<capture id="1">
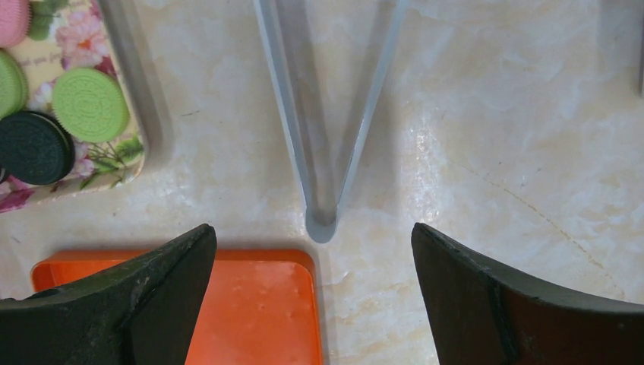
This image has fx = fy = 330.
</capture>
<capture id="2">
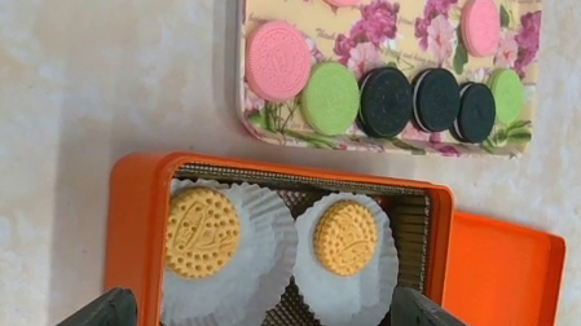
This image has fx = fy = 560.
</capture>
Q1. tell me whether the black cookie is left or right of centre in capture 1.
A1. Left.

